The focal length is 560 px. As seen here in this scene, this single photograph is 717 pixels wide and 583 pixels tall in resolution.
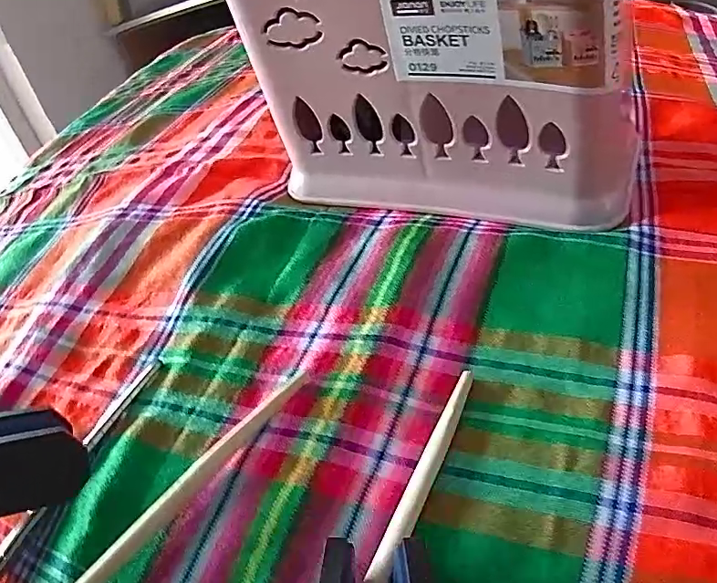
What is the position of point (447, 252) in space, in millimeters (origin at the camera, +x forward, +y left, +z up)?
(192, -30, 14)

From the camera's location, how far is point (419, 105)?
194 mm

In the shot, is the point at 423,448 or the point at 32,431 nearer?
the point at 32,431

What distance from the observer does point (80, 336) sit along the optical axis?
0.215 metres

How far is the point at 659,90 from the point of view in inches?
10.58

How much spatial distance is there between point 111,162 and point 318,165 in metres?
0.191

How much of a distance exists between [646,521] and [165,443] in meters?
0.137

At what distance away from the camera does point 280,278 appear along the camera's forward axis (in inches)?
8.18

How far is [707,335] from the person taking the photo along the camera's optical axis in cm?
14.3

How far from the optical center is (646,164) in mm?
214

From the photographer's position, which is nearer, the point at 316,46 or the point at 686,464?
the point at 686,464

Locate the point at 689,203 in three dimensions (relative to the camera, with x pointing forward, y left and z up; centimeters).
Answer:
(18.8, -12.5, 4.0)

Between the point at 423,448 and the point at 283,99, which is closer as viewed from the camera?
the point at 423,448

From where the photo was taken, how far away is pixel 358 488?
135mm

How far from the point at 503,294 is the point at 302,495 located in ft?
0.288

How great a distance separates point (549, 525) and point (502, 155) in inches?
5.05

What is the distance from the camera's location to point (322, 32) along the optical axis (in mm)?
190

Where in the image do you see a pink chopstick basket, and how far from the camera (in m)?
[455, 69], 0.177 m
